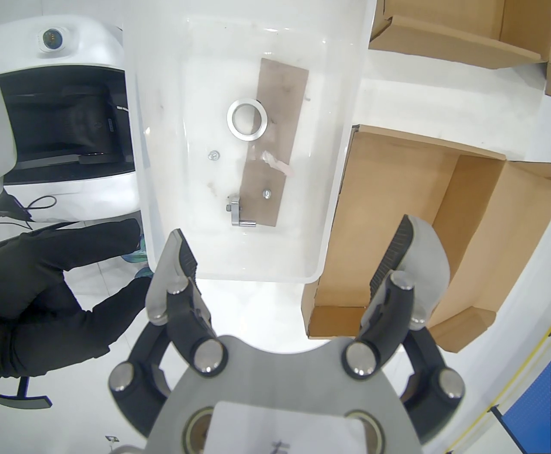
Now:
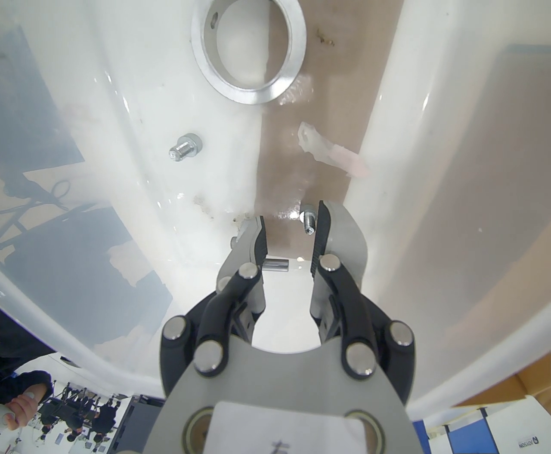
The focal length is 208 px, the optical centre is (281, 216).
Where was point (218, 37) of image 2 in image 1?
[234, 115]
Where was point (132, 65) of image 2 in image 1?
[195, 119]
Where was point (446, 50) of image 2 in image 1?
[316, 128]
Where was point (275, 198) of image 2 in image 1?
[251, 186]
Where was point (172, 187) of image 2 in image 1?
[197, 176]
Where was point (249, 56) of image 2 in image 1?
[245, 123]
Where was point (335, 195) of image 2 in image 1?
[280, 184]
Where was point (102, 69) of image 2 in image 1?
[180, 118]
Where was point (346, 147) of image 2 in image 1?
[283, 162]
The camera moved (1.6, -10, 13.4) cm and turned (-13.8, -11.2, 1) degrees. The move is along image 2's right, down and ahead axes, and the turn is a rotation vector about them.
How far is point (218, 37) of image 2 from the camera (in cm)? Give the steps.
In image 1: (234, 115)
Lens distortion: too large to triangulate
Depth ≈ 9.4 cm
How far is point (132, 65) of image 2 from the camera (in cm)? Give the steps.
In image 1: (195, 119)
Lens distortion: too large to triangulate
Depth ≈ 10.2 cm
